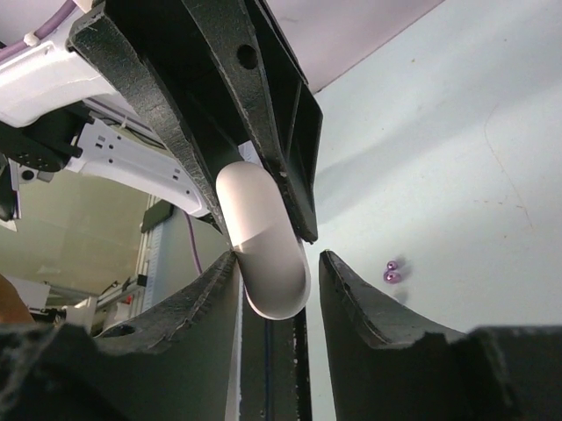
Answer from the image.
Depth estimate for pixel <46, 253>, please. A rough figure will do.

78 inches

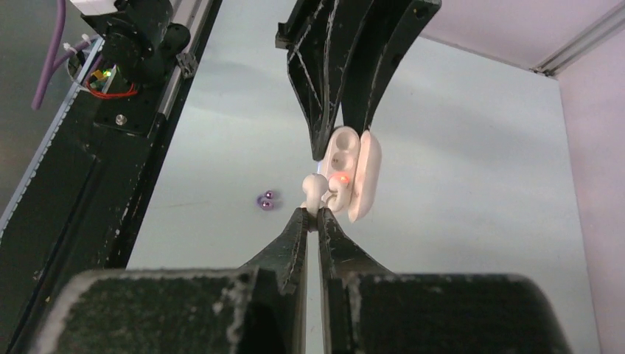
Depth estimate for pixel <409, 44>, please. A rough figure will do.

8 inches

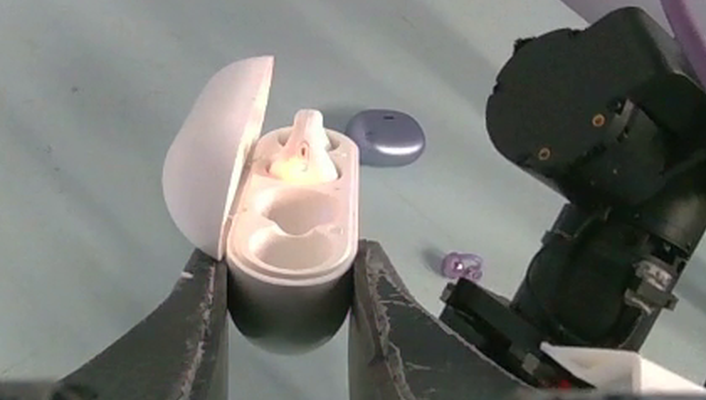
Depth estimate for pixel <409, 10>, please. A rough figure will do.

28 inches

